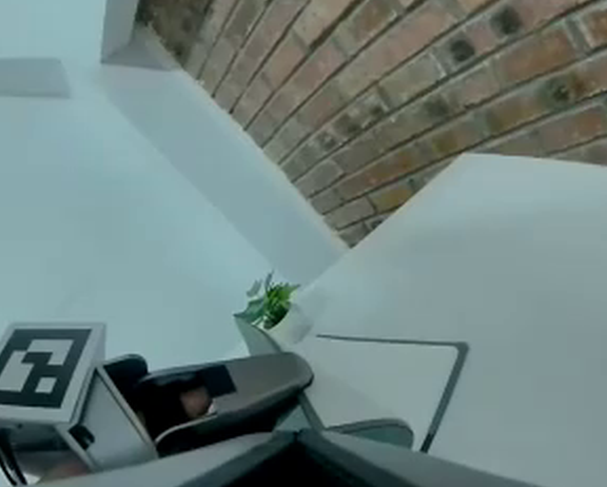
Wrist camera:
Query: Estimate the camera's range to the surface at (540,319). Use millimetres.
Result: 200mm
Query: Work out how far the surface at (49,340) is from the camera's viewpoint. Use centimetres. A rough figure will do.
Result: 14cm
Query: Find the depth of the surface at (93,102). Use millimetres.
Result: 668mm
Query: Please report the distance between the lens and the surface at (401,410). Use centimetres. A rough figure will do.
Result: 23cm
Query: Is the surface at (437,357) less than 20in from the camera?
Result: yes
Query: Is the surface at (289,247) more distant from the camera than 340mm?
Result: yes
